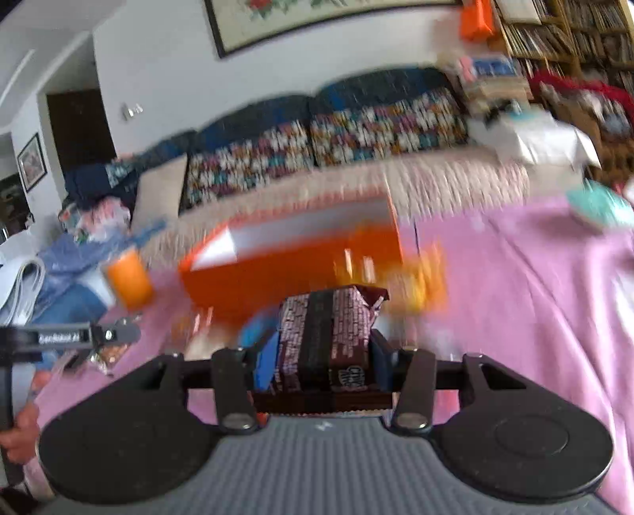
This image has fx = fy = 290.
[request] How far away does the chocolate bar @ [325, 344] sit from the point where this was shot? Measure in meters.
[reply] 0.121 m
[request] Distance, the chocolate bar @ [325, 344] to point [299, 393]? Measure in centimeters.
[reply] 2.4 cm
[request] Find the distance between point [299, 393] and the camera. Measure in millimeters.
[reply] 115 mm
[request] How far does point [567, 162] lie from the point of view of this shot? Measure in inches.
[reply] 29.5 in
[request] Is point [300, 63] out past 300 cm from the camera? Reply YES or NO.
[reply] NO
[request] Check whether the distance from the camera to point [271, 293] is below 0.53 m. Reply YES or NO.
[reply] YES
